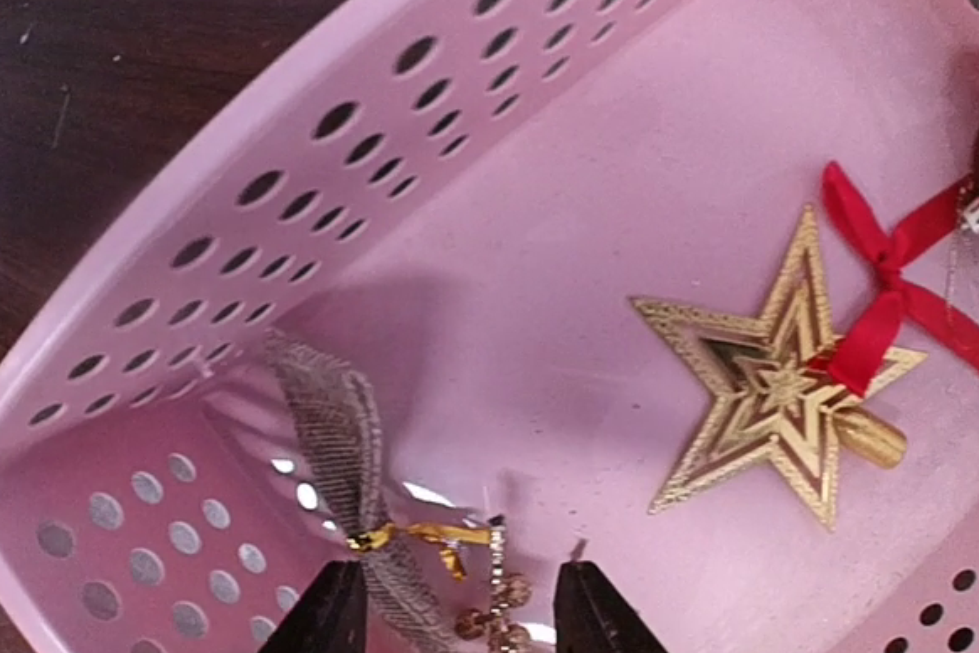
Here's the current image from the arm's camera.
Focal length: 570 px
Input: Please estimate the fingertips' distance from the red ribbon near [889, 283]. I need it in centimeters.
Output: Around 14.1 centimeters, I'd say.
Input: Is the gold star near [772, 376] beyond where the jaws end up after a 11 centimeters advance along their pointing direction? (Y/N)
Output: N
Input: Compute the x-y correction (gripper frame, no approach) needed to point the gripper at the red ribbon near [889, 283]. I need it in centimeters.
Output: Shift 12.4 centimeters right and 3.6 centimeters up.
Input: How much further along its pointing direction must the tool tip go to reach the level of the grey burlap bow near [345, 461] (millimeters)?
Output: 46 millimeters more.
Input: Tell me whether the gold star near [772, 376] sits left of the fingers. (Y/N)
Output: N
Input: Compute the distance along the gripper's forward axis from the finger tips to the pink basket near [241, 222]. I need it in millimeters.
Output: Looks like 18 millimeters.
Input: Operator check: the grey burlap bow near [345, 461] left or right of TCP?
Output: I'm going with left.
